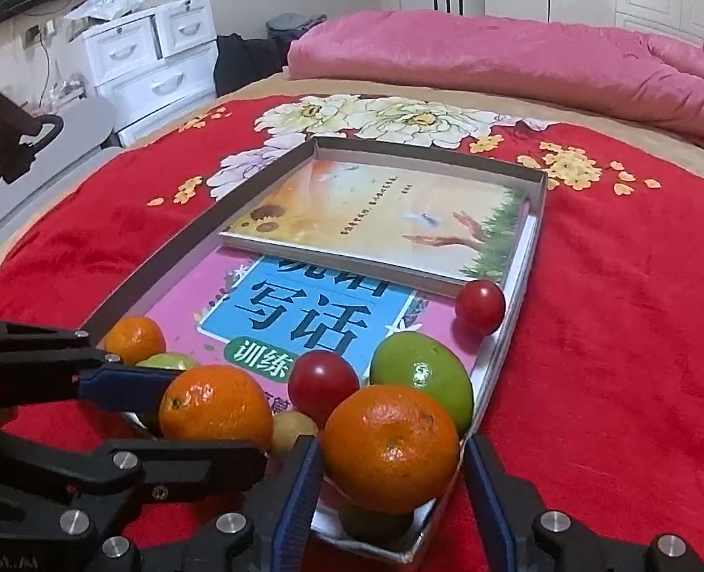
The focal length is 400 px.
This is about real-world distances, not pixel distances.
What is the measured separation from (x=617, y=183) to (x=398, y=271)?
0.781 ft

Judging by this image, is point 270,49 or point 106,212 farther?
point 270,49

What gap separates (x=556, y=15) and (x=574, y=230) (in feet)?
8.06

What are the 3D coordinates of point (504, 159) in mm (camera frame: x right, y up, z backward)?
(143, 125, -356)

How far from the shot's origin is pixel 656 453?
136mm

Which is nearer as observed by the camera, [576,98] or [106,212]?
[106,212]

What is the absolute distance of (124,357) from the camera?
190 millimetres

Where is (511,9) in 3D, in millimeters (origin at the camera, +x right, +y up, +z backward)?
(901, 1764, -1927)

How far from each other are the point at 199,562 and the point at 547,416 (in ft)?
0.52

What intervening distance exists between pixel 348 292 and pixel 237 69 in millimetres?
1619

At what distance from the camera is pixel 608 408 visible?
15.8 cm

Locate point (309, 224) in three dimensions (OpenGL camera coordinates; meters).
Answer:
(-0.031, 0.045, -0.290)

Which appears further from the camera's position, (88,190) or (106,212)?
(88,190)

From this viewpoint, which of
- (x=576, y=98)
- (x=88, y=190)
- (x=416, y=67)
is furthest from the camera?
(x=416, y=67)

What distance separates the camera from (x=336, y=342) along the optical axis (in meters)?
0.21

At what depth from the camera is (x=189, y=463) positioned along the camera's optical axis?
0.10 metres

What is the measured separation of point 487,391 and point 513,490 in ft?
0.24

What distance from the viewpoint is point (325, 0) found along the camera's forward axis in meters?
2.29

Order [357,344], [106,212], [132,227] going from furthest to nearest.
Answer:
[106,212]
[132,227]
[357,344]

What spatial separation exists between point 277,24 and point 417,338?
2.42 meters

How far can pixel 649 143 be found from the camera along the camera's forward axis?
43.1 centimetres

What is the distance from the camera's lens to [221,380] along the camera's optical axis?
0.435 ft

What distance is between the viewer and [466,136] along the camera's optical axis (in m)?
0.40
